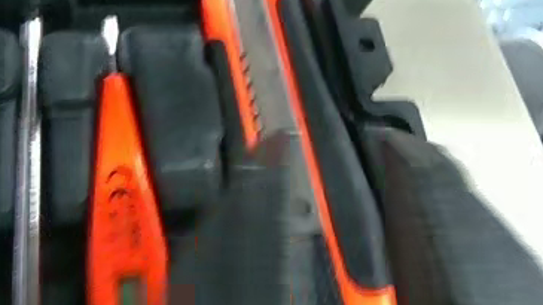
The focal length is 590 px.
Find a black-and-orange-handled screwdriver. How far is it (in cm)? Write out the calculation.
Location: (127, 267)
Edges: (88, 245), (165, 245)
Span in the image = 165 − 88 = 77 px
Physical span ≈ 1.6 cm
Distance from the camera = focal length × physical span / span in the image = 590 × 1.6 / 77 = 12.3 cm
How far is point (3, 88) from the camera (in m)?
0.138
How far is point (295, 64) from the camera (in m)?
0.160
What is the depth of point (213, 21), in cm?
16.8
